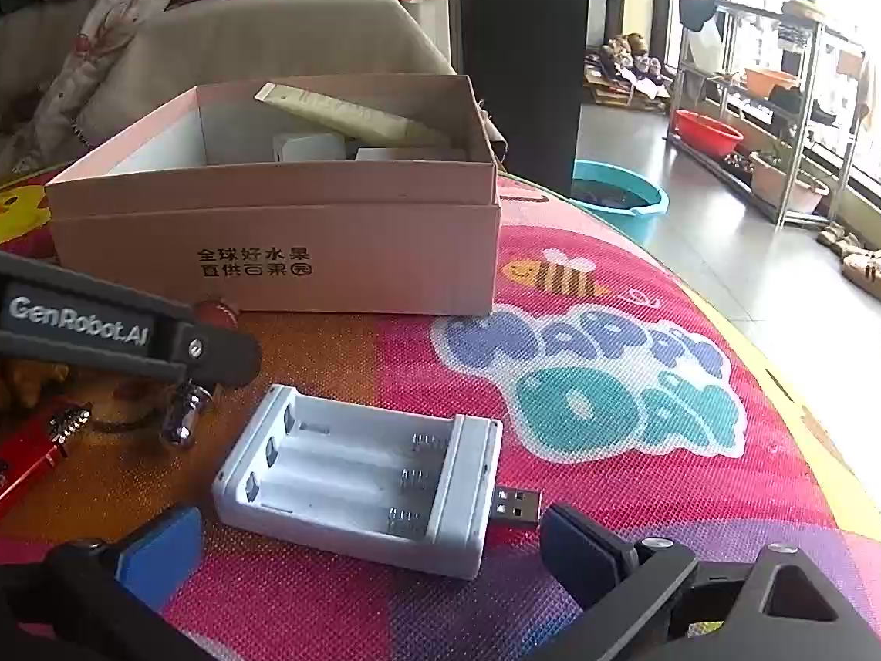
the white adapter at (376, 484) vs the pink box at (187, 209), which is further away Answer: the pink box
